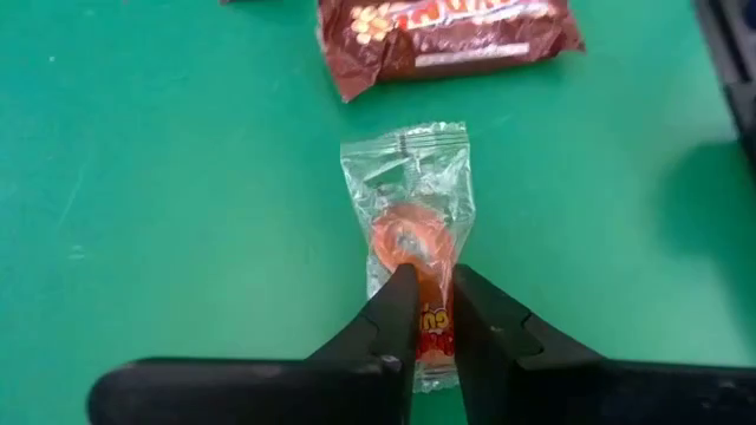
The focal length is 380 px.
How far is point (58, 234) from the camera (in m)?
0.120
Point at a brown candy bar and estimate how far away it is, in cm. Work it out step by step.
Pixel: (443, 37)
Opposite edges: (321, 51), (562, 51)
Span in pixels = 562 − 321 = 241 px
Actual span ≈ 8.9 cm
Distance from the camera = focal length × actual span ÷ span in pixels = 380 × 8.9 ÷ 241 = 14.0 cm
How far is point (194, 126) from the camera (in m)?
0.137
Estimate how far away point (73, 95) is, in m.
0.142
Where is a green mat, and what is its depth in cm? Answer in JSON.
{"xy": [155, 177], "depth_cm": 12.9}
